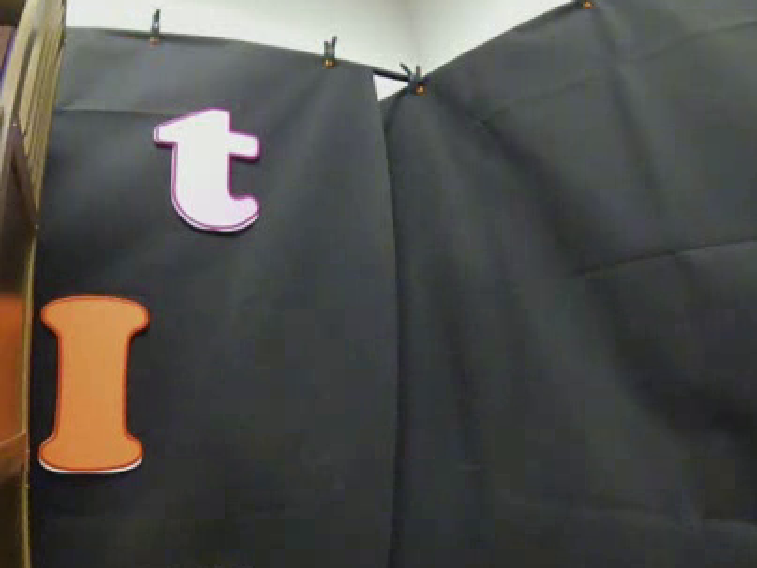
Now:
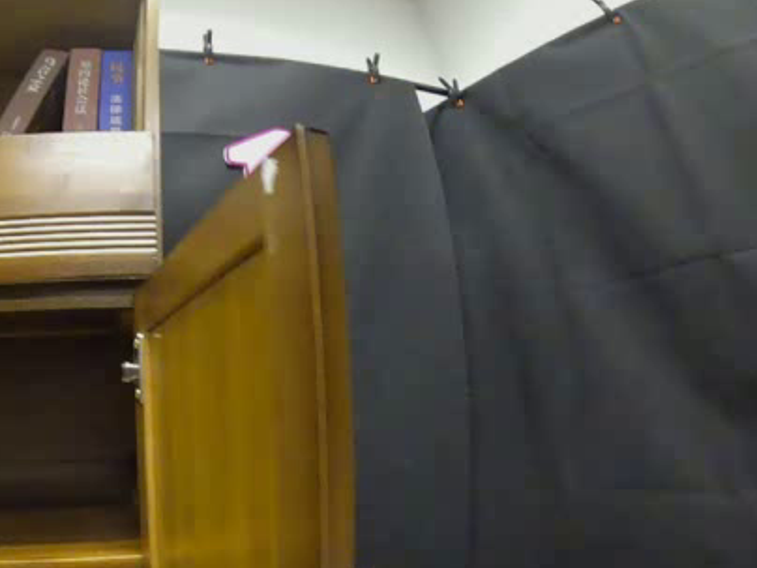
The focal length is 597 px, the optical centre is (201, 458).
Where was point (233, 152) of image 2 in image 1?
[163, 131]
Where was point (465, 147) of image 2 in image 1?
[420, 134]
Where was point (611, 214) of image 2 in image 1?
[562, 206]
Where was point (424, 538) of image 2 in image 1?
[341, 546]
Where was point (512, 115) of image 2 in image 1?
[469, 101]
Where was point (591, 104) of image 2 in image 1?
[551, 89]
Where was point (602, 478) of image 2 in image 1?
[533, 490]
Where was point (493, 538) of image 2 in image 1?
[417, 547]
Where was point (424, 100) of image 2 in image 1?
[382, 85]
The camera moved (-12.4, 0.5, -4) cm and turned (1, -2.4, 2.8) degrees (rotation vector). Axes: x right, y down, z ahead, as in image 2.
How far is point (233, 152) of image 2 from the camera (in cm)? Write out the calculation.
Match in image 1: (163, 131)
Lens distortion: too large to triangulate
Estimated depth ≈ 103.6 cm
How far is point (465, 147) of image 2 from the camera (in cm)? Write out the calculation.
Match in image 1: (420, 134)
Lens distortion: too large to triangulate
Estimated depth ≈ 111.5 cm
